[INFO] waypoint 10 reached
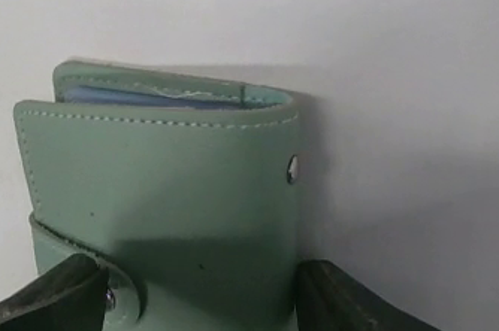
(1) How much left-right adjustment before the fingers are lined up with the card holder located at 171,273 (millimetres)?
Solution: Left: 7 millimeters
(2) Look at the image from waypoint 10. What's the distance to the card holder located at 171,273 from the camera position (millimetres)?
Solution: 147 millimeters
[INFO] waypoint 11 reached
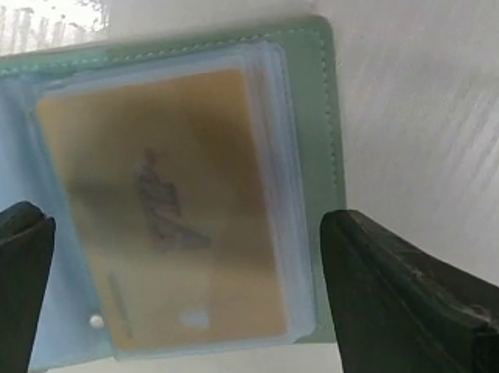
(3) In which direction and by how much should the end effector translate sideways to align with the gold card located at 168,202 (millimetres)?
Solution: Left: 5 millimeters
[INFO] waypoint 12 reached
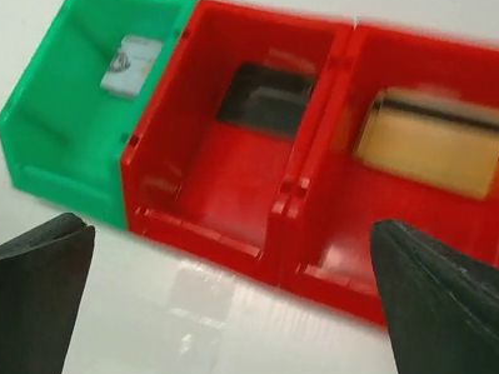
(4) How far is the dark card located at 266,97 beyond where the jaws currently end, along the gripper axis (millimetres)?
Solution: 220 millimeters
